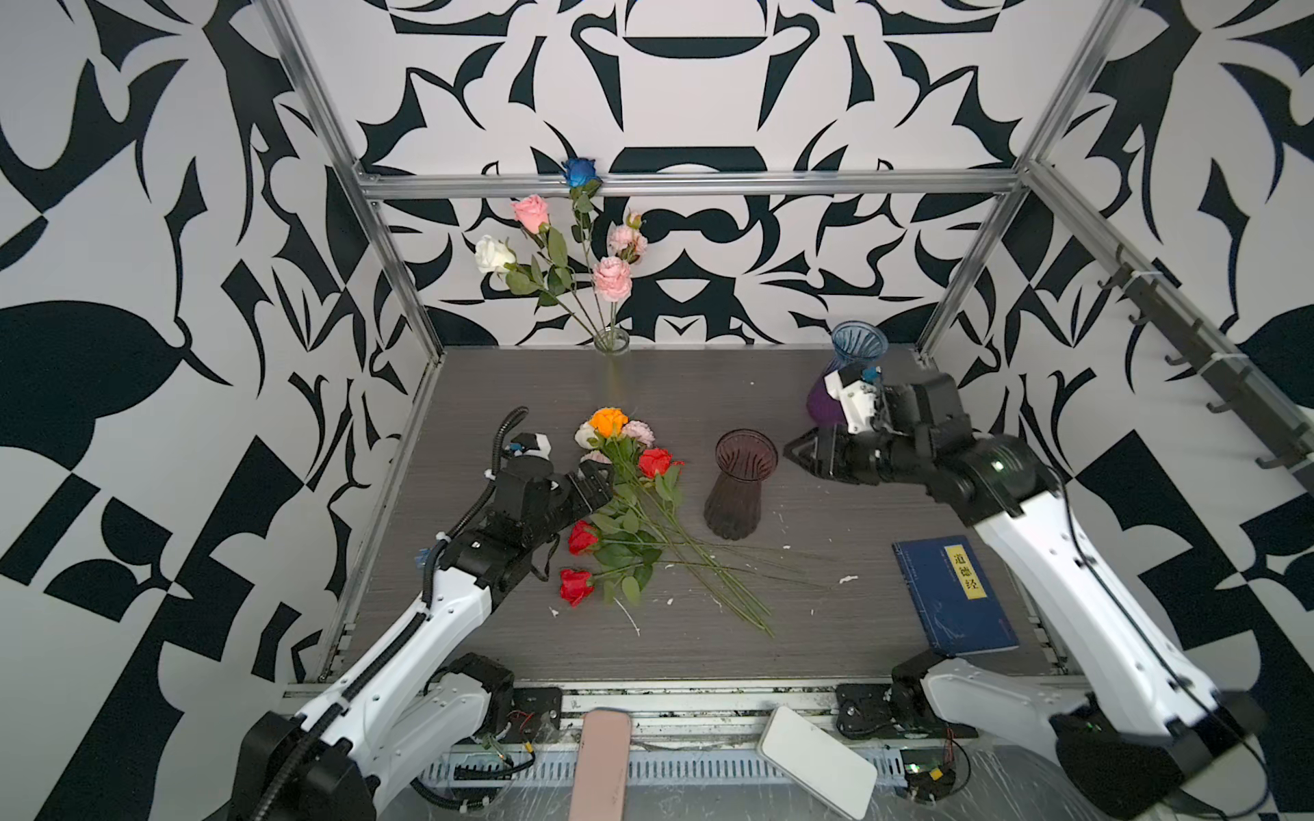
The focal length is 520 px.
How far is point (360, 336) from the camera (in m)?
0.996
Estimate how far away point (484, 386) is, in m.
1.224
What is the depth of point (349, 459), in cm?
96.0
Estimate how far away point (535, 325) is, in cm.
124.4
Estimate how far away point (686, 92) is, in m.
0.858
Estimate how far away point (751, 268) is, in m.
1.141
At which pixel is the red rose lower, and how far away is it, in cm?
(575, 585), 83.8 cm
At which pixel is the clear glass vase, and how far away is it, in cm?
(610, 340), 99.9 cm
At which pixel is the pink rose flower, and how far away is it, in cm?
(534, 211), 84.2 cm
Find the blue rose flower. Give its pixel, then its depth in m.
(582, 174), 0.882 m
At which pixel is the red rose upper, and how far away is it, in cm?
(654, 462), 97.8 cm
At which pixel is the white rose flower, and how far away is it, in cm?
(493, 254), 76.6 cm
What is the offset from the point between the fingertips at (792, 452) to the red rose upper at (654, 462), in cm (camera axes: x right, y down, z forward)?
-19.0, 4.6, 27.2
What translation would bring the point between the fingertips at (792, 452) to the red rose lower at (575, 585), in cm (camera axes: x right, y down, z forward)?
-31.7, 22.8, 13.3
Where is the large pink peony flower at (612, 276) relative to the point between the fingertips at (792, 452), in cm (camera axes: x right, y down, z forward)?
-26.1, -28.2, 17.6
